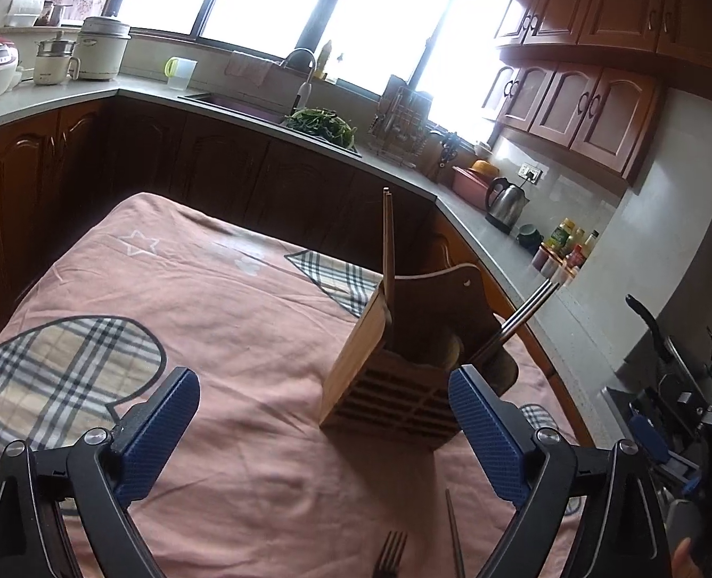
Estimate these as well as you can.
What's farther from the viewpoint: the single chopstick at pixel 454,539 or the surface at 380,138? Answer: the surface at 380,138
Work out how far the surface at 258,230 is from the camera's viewpoint. Answer: 132.9cm
Distance from camera: which is greater, the kitchen counter at pixel 70,98 or the surface at 299,476? Answer: the kitchen counter at pixel 70,98
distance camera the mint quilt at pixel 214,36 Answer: can't see any mint quilt
Which is farther out, the surface at 317,551 or the pink cloth-covered table at pixel 229,331? Answer: the pink cloth-covered table at pixel 229,331
Point to a wooden utensil holder, then give the depth in cm. Answer: 390,385, 26.5cm
What distance is the surface at 208,207 from the camera at? Answer: 123.1cm
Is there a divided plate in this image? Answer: nope
